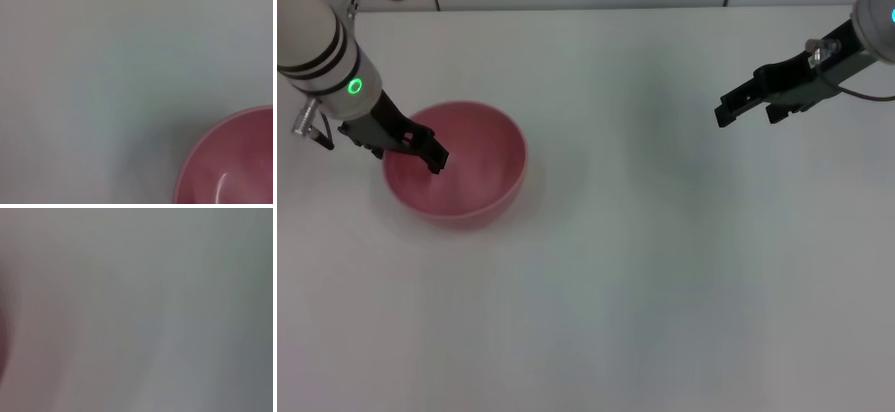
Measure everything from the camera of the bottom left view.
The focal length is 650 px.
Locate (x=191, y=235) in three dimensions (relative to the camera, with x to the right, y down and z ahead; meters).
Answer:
(0.033, -0.045, 0.396)

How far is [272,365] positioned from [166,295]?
0.075 metres

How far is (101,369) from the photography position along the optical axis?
1.316 feet

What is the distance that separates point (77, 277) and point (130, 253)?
0.037 meters

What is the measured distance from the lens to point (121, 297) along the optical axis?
0.404 meters

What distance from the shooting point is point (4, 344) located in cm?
42.2

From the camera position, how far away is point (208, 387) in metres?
0.382

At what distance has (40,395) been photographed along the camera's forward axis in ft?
1.347

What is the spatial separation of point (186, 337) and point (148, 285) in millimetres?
40

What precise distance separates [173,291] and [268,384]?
0.256ft

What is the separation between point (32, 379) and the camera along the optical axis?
413mm

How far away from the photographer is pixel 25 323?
419 millimetres

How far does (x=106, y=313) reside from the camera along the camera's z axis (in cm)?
40.5

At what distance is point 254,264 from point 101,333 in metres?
0.102

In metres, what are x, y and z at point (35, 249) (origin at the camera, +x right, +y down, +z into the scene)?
(-0.065, -0.039, 0.427)

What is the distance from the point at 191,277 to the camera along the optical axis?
0.393 meters

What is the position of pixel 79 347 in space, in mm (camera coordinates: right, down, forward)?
(-34, 23, 407)

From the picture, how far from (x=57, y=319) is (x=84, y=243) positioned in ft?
0.166
